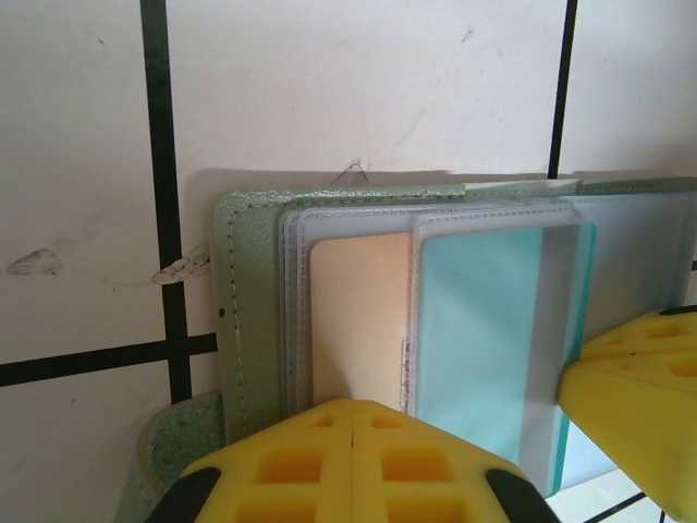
(1) Give the pixel coordinates of a tan card.
Solution: (359, 328)
(2) i need the depth for the spot at pixel (431, 234)
Solution: 9.5 cm.
(3) Find a teal card. Give the pixel, then the depth in cm.
Solution: (479, 328), 10.6 cm
(4) What's the range from the camera to the spot at pixel (315, 51)?
Solution: 8.3 cm.
